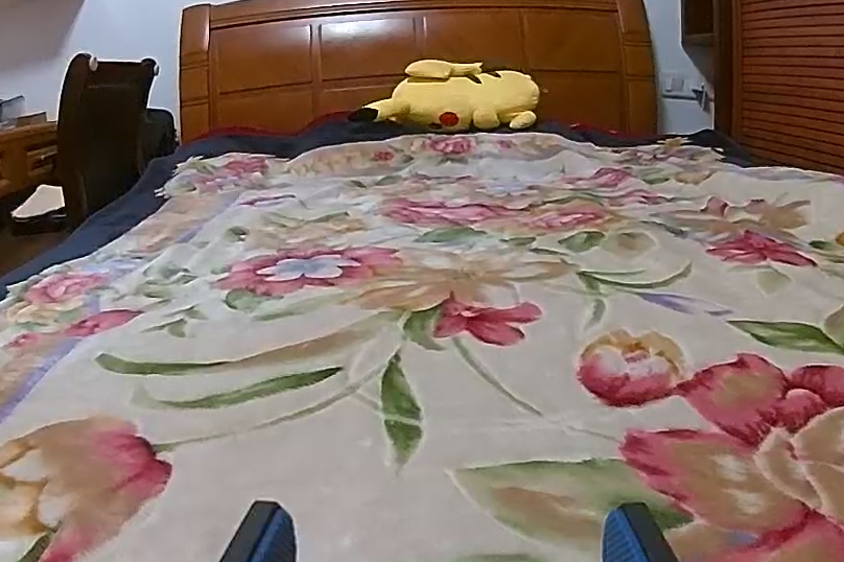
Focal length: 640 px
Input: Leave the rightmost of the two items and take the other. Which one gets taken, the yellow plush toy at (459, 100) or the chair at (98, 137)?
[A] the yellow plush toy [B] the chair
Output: [B]
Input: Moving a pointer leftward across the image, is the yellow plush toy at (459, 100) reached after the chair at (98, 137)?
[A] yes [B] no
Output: [B]
